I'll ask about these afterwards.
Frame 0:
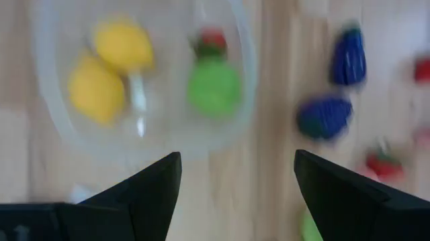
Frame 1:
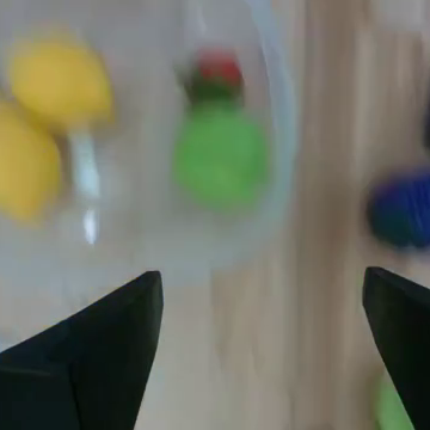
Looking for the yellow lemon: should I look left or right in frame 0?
left
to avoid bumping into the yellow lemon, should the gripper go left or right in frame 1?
right
